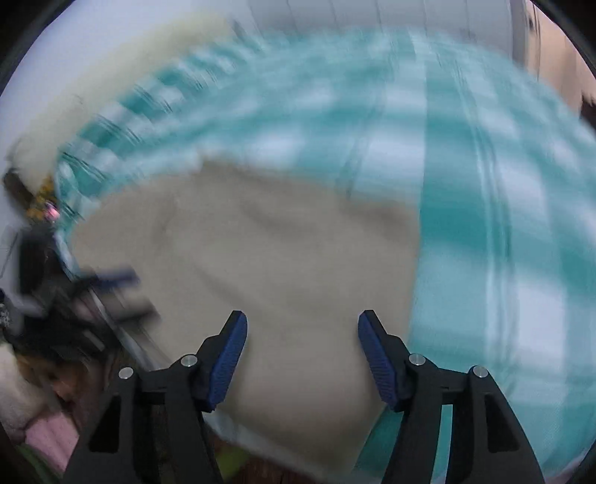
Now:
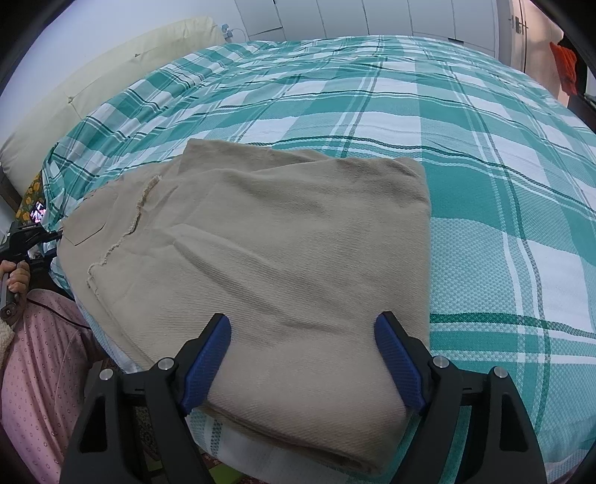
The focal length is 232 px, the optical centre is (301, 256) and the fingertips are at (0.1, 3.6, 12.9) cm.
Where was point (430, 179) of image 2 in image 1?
[427, 208]
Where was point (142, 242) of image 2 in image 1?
[158, 253]
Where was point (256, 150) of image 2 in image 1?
[267, 177]
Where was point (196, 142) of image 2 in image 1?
[210, 163]
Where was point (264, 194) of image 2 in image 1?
[271, 219]
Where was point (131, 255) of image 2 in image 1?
[148, 264]
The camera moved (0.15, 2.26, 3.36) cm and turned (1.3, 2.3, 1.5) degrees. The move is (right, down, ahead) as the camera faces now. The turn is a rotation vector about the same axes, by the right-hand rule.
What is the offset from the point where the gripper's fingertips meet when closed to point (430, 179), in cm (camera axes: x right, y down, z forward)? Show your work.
Match in image 1: (427, 208)
Lens distortion: too large to triangulate
Depth by eye ≈ 17.7 cm
Right of the camera ≈ 11.7 cm
Down from the camera ≈ -7.0 cm
Offset = (right, down, depth) - fingertips = (11.7, -7.0, 17.7) - (0.1, 3.6, 12.9) = (11.6, -10.6, 4.8) cm
Between the fingers? no
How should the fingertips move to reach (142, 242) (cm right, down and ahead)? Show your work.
Match in image 1: (158, 253)
Lens distortion: too large to triangulate
Depth by eye ≈ 18.8 cm
Right of the camera ≈ -15.7 cm
Down from the camera ≈ -1.4 cm
Offset = (right, down, depth) - fingertips = (-15.7, -1.4, 18.8) - (0.1, 3.6, 12.9) = (-15.8, -5.0, 5.9) cm
Between the fingers? no
